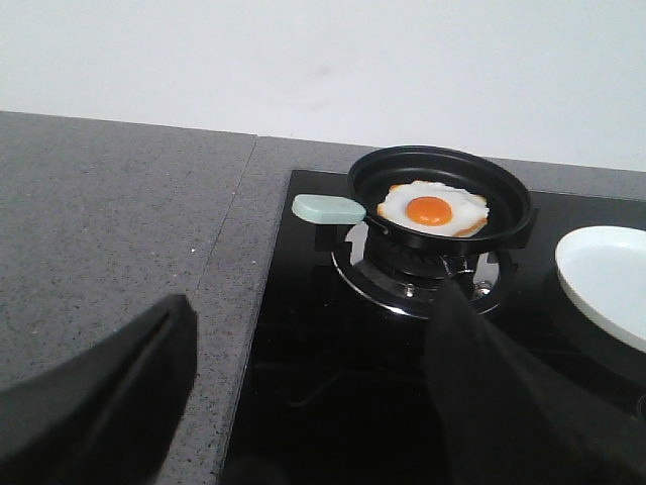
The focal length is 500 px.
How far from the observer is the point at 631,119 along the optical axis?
0.674 m

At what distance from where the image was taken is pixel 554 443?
7.2 centimetres

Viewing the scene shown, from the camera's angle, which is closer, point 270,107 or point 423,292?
point 423,292

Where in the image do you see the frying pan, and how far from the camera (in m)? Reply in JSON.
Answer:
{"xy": [441, 197], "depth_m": 0.457}

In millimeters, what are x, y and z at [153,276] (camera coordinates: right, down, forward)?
(-155, 50, 457)

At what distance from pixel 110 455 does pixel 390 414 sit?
0.982ft

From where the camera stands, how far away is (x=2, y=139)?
25.76 inches

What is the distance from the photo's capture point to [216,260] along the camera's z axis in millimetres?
483

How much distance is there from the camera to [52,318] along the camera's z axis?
40.8 centimetres

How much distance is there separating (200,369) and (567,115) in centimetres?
57.6

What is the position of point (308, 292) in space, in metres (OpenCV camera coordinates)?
(-0.014, 0.064, 0.450)

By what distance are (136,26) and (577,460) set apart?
0.696 meters

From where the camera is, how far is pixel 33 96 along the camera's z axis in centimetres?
70.7

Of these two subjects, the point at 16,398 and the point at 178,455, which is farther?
the point at 178,455

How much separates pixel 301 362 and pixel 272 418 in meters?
0.053

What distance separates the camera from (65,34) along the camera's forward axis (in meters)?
0.653

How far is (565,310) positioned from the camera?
453 millimetres

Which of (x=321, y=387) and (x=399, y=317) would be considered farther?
(x=399, y=317)
